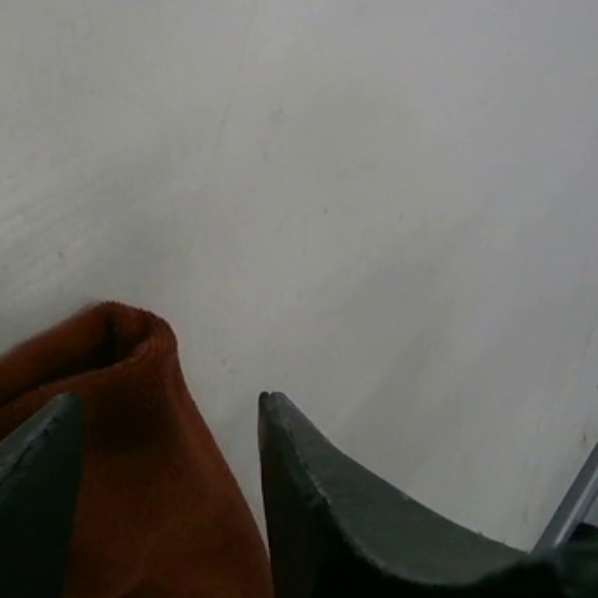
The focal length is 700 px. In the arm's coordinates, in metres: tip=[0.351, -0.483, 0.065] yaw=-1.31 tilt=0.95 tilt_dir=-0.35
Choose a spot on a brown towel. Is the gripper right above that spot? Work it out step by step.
Brown towel: at (169, 575)
Going straight down, the gripper lands at: (66, 361)
Offset right in the picture ≈ 0.027 m
Offset up in the picture ≈ -0.066 m
Picture right, in the arm's axes = (cos(yaw), sin(yaw)) = (cos(-1.31), sin(-1.31)) = (0.258, -0.966)
Picture up, in the arm's axes = (-sin(yaw), cos(yaw)) = (0.966, 0.258)
Move = offset right × picture right + offset up × picture up = 0.027 × (0.258, -0.966) + (-0.066) × (0.966, 0.258) = (-0.057, -0.043) m
Target = tip + move = (0.351, -0.483) + (-0.057, -0.043) = (0.294, -0.526) m
Distance to move = √((-0.057)² + (-0.043)²) = 0.071 m
Lined up (within 0.02 m)? 0.071 ≥ 0.02, so no
